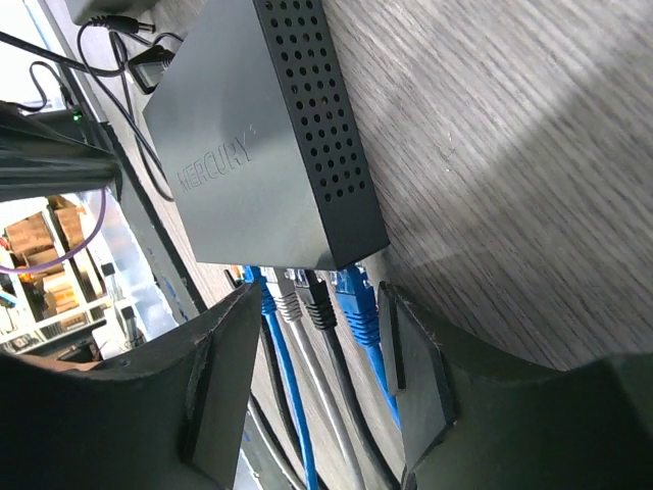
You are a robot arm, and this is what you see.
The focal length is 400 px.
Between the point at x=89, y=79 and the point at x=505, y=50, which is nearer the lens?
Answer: The point at x=505, y=50
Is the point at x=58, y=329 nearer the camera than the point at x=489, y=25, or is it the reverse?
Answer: The point at x=489, y=25
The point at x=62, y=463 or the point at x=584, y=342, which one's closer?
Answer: The point at x=62, y=463
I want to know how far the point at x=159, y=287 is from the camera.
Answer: About 0.519 m
